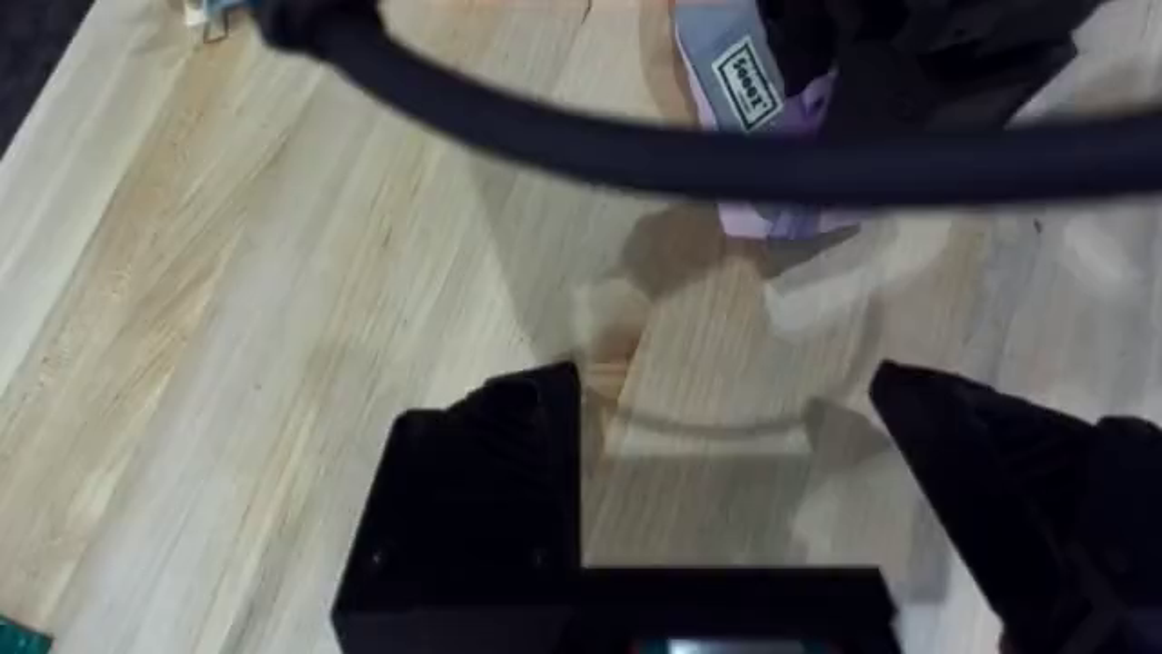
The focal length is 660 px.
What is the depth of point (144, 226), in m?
0.376
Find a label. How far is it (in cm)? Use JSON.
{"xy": [756, 102], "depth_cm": 28.6}
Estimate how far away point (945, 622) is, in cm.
27.3
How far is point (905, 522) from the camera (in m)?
0.284
